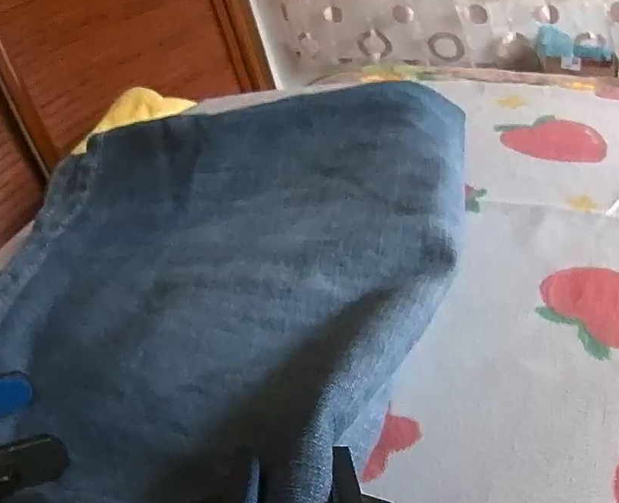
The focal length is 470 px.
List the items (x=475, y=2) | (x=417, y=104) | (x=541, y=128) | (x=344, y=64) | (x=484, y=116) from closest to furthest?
1. (x=417, y=104)
2. (x=541, y=128)
3. (x=484, y=116)
4. (x=475, y=2)
5. (x=344, y=64)

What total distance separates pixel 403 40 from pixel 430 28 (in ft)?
0.459

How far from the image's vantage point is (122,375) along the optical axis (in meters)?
0.160

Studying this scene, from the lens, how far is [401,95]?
220mm

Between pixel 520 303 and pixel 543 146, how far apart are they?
153 millimetres

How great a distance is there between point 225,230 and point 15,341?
122 mm

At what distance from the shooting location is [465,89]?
38.6 centimetres

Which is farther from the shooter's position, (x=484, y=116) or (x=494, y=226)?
(x=484, y=116)

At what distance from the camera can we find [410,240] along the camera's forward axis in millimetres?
168

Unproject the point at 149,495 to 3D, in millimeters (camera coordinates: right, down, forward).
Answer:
(-48, 72, 122)

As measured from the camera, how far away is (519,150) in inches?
10.88

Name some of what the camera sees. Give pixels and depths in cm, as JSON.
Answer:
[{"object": "jeans", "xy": [227, 291], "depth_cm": 17.3}]

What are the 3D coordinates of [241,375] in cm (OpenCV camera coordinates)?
(-2.2, 3.9, 14.5)

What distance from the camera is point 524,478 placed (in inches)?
4.47

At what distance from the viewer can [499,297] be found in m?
0.177

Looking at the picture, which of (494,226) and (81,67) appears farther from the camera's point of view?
(81,67)

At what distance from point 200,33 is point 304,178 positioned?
1.135 m

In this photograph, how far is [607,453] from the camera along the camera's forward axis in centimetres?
11.1
